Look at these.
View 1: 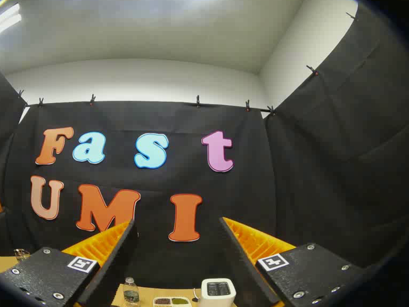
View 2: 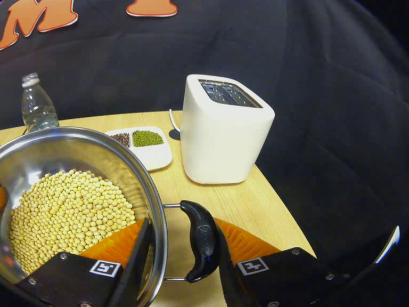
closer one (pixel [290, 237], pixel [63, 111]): pixel [290, 237]
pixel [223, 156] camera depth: 21.8 centimeters
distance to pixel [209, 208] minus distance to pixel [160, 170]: -3.9 centimeters
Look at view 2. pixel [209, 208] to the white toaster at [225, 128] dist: 11.3 centimeters
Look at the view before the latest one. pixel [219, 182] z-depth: 100.3 centimeters
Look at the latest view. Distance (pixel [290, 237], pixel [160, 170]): 22.2 centimeters
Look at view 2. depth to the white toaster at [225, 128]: 19.4 centimeters
